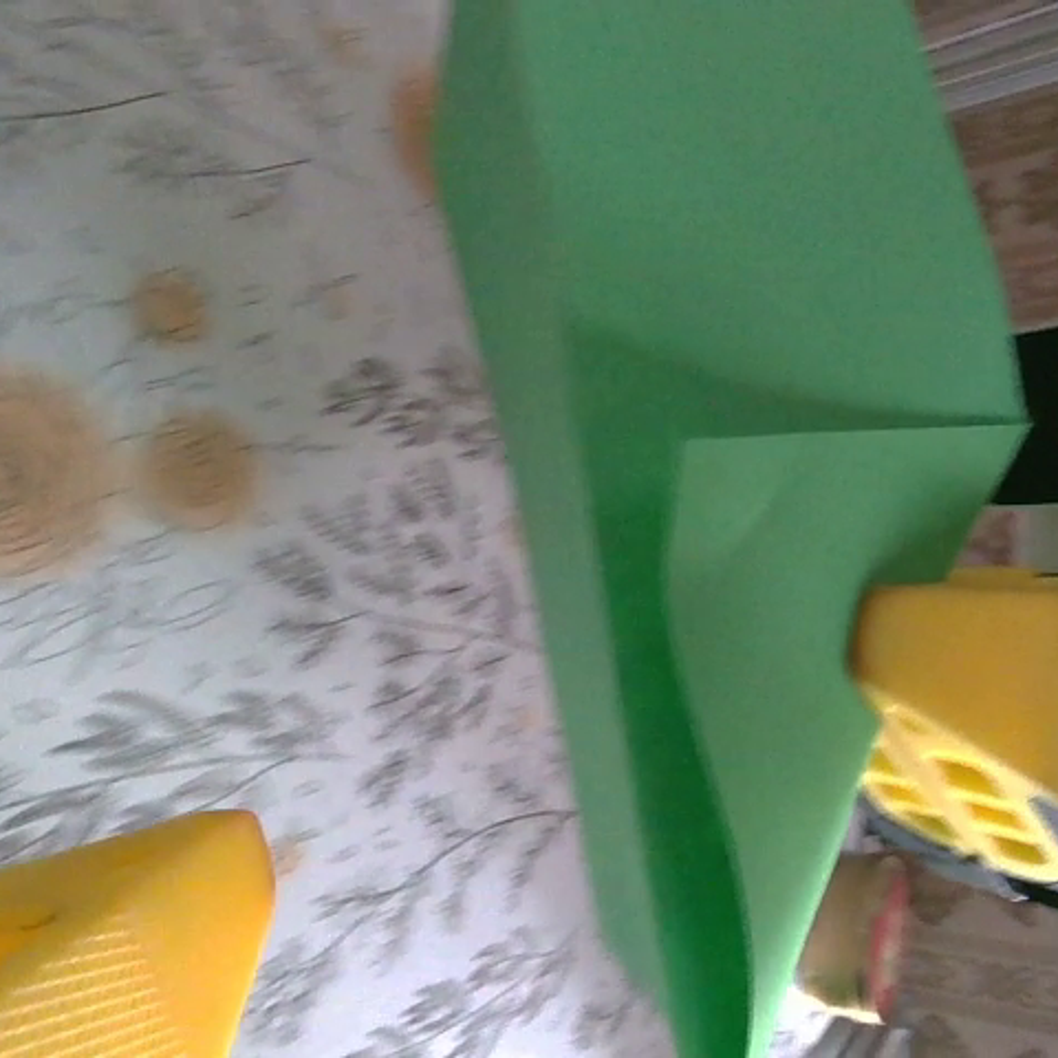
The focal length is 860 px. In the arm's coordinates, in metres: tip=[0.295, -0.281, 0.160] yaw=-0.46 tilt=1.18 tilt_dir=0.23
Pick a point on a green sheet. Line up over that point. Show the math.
Green sheet: pixel (730, 285)
Spot straight below the gripper: (2, 781)
Offset right in the picture ≈ 0.032 m
Offset up in the picture ≈ 0.080 m
Picture right, in the arm's axes = (cos(yaw), sin(yaw)) = (cos(-0.46), sin(-0.46)) = (0.896, -0.444)
Picture up, in the arm's axes = (-sin(yaw), cos(yaw)) = (0.444, 0.896)
Move = offset right × picture right + offset up × picture up = 0.032 × (0.896, -0.444) + 0.080 × (0.444, 0.896) = (0.064, 0.057) m
Goal = tip + move = (0.295, -0.281) + (0.064, 0.057) = (0.359, -0.224) m
Distance to move = √(0.064² + 0.057²) = 0.086 m
Lined up before moving (within 0.02 m)? 0.086 ≥ 0.02, so no
